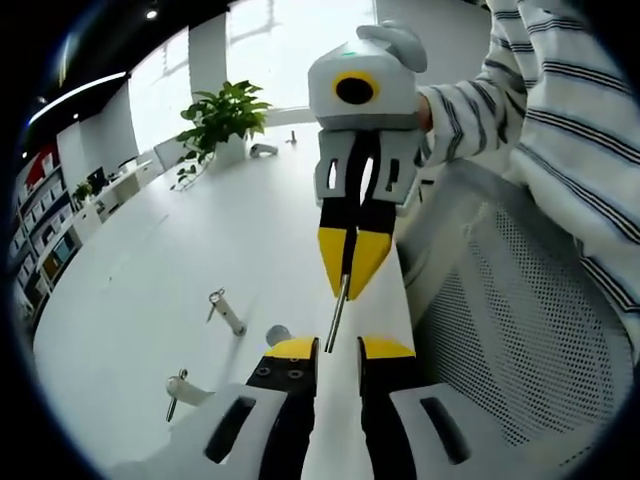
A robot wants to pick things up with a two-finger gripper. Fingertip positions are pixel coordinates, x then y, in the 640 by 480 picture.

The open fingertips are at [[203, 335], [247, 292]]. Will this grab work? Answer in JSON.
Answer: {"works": true}

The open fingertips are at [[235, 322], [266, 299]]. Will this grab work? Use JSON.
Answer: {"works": false, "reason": "finger_hits_object"}

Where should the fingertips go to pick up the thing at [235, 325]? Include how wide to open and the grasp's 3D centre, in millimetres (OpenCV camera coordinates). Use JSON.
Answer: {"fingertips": [[211, 326], [241, 303]], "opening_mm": 42, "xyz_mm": [-110, 72, 186]}

